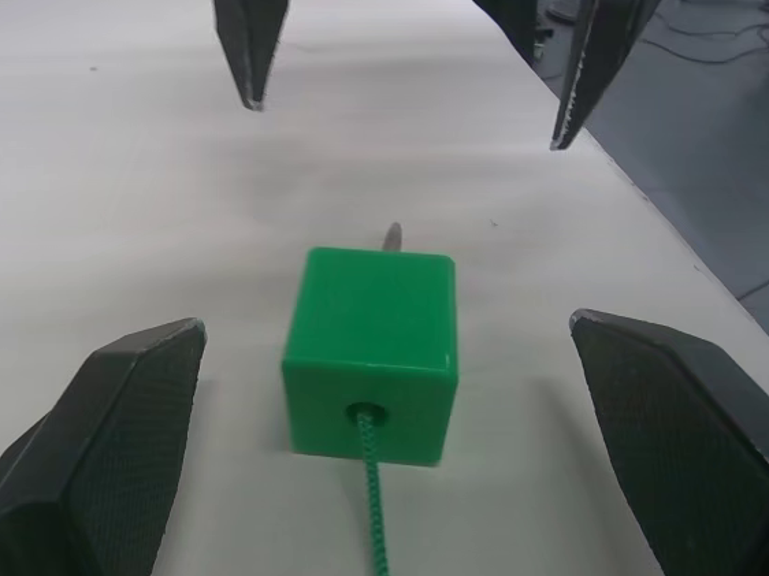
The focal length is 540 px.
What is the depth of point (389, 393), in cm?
8.8
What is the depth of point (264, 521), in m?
0.093
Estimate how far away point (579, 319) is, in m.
0.094
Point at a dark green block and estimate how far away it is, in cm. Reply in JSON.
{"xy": [374, 346], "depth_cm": 8.7}
